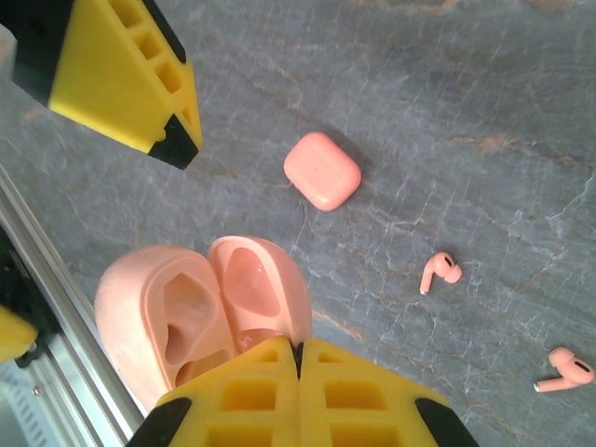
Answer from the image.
What's the camera depth reading for the point at (144, 121)?
A: 20.9 in
B: 2.4 in
C: 5.0 in
D: 10.2 in
C: 5.0 in
farther from camera: the open charging case at (205, 307) or the point at (32, 237)?
A: the open charging case at (205, 307)
B: the point at (32, 237)
B: the point at (32, 237)
Next: depth of the point at (92, 131) minus depth of the point at (271, 32).
A: 5.9 in
B: 3.0 in
C: 21.8 in
D: 11.3 in
B: 3.0 in
Checking: how far is the point at (342, 197) from my camera right now?
A: 18.8 in
B: 32.6 in
C: 10.8 in
C: 10.8 in
Looking at this photo, what's the depth of the point at (387, 92)?
A: 11.1 in
B: 6.6 in
A: 11.1 in
